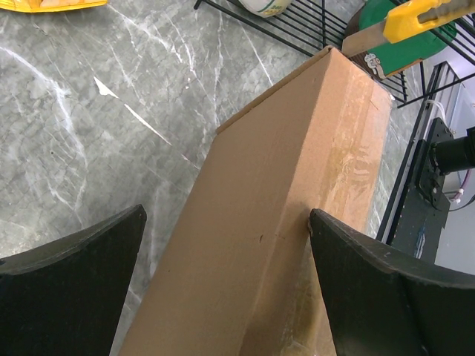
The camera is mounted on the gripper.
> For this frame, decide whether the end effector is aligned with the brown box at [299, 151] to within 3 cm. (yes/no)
No
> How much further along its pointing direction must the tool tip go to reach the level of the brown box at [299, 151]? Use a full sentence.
Moving straight along its axis, the tool tip reaches the level of the brown box at [299, 151] after 3.1 cm.
